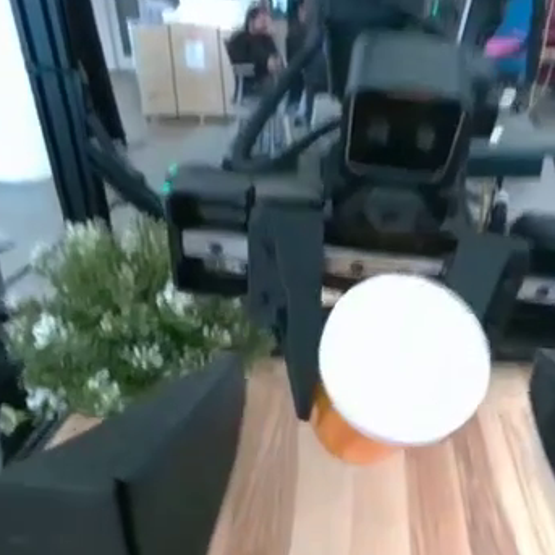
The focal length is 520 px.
To grab the potted plant @ column 114, row 332, should the gripper move toward the left or right side of the image?
a. left b. right
a
To back away from the potted plant @ column 114, row 332, should the gripper move toward the right or left side of the image?
a. right b. left
a
Starting at the camera, which would the arm touch after the shorter straight move, the white cap @ column 405, row 347 or the potted plant @ column 114, row 332?
a. the white cap b. the potted plant
a
If the white cap @ column 405, row 347 gets picked up only if it is not farther from the camera than the potted plant @ column 114, row 332, does the white cap @ column 405, row 347 get picked up?
a. yes b. no
a
With 12 o'clock as straight ahead, which is closer to the direction of the white cap @ column 405, row 347 for a viewer at the camera looking where it looks: 3 o'clock or 9 o'clock?
a. 9 o'clock b. 3 o'clock
b
